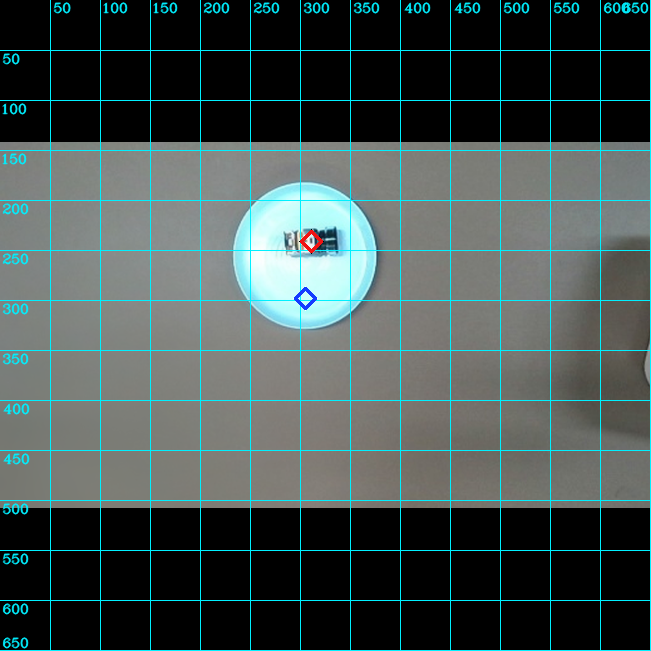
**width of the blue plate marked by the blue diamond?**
186 millimeters

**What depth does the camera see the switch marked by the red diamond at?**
611 millimeters

